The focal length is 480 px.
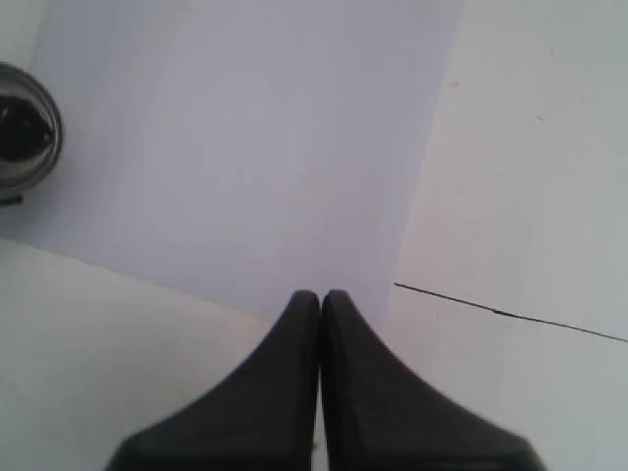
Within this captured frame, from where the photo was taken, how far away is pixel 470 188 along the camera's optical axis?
25.6cm

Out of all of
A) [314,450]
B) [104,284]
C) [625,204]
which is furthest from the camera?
[104,284]

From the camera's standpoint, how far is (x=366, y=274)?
0.870 ft

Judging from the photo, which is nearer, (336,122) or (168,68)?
(336,122)

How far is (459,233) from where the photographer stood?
10.00 inches

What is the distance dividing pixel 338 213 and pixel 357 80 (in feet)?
0.261

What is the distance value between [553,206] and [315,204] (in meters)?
0.124

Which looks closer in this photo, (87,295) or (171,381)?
(171,381)

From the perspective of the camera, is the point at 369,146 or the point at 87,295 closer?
the point at 369,146

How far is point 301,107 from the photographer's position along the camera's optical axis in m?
0.293

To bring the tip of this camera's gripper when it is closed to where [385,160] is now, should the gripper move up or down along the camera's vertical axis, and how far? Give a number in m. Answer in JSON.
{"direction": "up", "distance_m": 0.065}

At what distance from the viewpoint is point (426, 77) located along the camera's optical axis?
273mm

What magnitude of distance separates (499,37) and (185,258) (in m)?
0.221

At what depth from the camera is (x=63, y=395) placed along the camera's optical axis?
1.026 feet

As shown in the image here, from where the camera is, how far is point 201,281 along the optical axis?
29.5 centimetres

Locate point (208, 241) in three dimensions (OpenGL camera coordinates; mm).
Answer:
(-65, -16, -298)

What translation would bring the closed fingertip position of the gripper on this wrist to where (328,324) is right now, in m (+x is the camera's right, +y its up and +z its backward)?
(0.001, 0.012, 0.022)

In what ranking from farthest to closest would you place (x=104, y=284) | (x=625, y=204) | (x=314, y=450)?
(x=104, y=284)
(x=314, y=450)
(x=625, y=204)

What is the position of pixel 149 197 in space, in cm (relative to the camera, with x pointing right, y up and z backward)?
(-10.6, 1.1, -31.6)

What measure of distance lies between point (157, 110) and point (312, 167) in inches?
4.66

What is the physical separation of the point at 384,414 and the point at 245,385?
0.071 ft

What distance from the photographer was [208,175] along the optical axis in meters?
0.305

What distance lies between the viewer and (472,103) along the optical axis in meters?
0.263

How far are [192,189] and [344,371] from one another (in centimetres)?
24.6

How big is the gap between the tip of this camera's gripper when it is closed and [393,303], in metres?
0.145

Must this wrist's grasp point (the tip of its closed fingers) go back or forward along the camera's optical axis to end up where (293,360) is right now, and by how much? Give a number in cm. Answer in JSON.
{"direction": "back", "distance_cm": 3.8}

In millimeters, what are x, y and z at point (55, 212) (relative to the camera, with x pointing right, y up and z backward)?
(-178, 2, -337)
